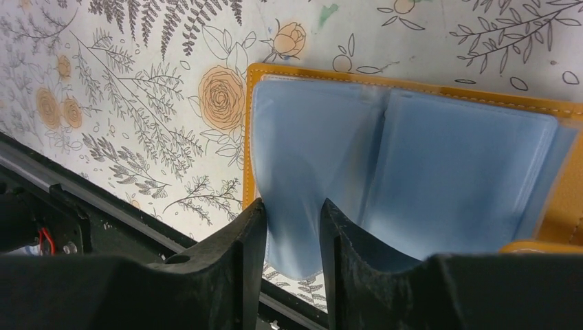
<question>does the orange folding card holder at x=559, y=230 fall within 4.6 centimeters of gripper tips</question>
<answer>No.</answer>
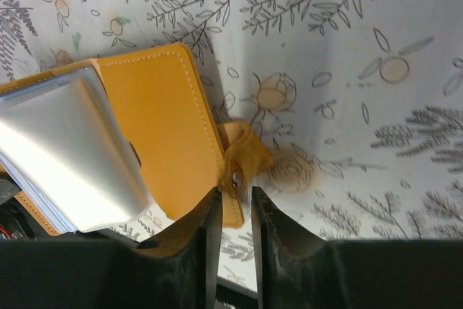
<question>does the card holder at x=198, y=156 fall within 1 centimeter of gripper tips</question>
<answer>No.</answer>
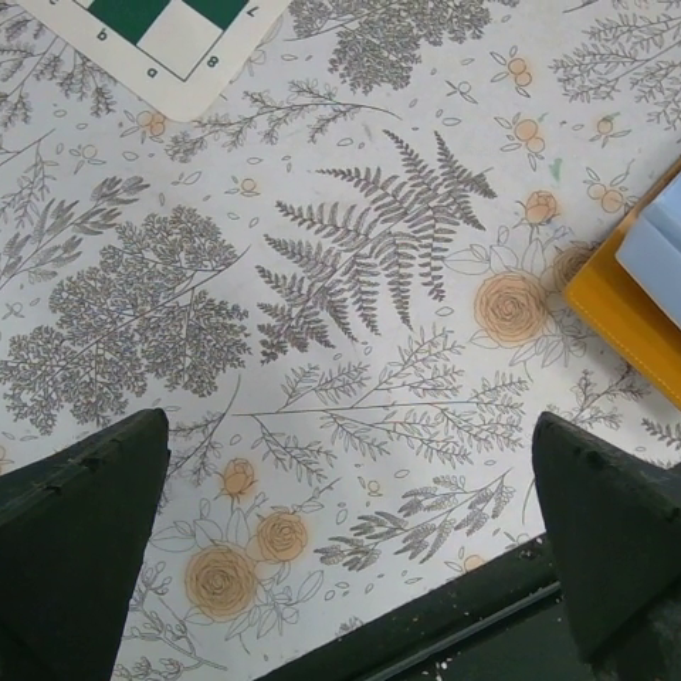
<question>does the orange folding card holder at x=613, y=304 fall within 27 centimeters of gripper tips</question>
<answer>Yes.</answer>
